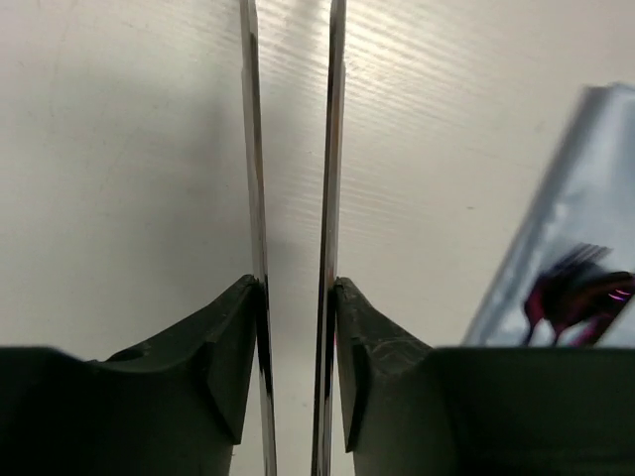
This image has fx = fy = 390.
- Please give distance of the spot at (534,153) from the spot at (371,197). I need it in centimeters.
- approximately 9.1 cm
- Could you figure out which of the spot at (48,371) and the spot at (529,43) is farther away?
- the spot at (529,43)
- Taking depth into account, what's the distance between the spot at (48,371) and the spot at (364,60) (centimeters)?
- approximately 17.5 cm
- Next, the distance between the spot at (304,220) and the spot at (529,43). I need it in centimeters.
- approximately 13.8 cm
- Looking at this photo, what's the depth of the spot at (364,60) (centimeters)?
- approximately 17.6 cm
